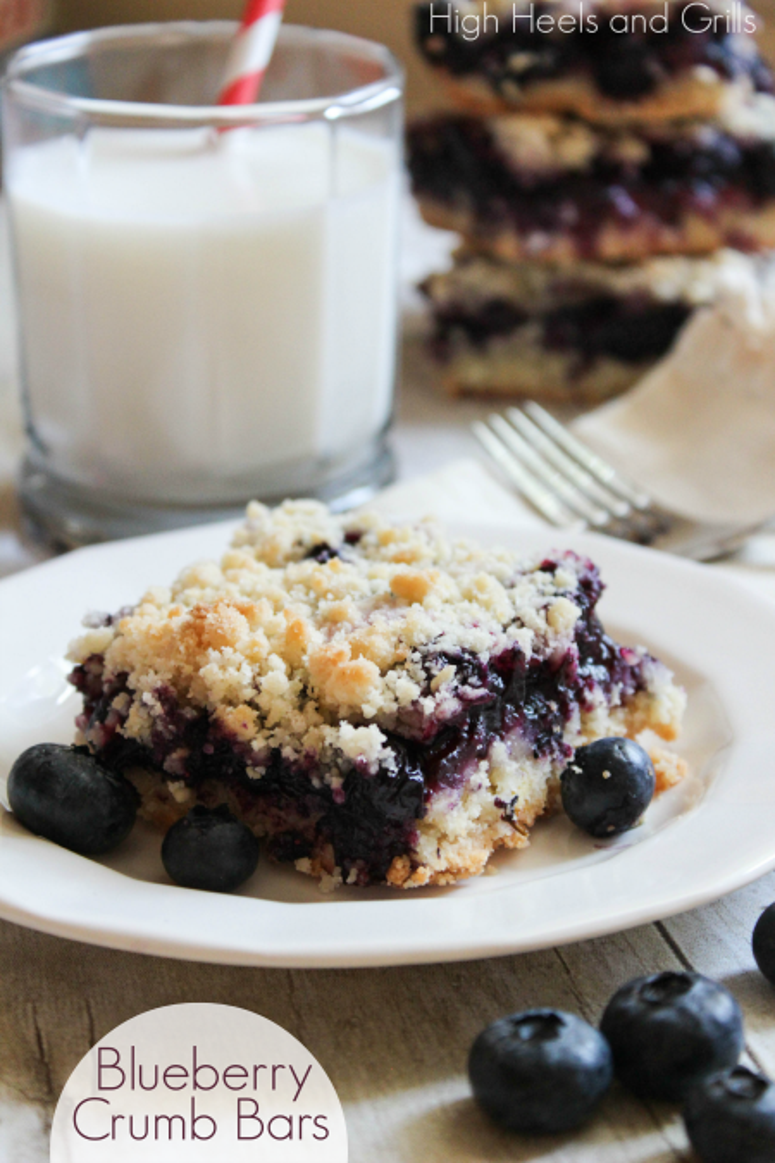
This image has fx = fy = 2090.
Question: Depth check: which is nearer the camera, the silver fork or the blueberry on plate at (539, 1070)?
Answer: the blueberry on plate

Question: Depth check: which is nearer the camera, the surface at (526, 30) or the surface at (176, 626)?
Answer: the surface at (176, 626)

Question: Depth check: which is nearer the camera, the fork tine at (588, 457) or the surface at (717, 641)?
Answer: the surface at (717, 641)

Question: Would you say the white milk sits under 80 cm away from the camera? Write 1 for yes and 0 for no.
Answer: 1

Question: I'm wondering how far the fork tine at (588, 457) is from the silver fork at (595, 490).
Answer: 1.2 cm

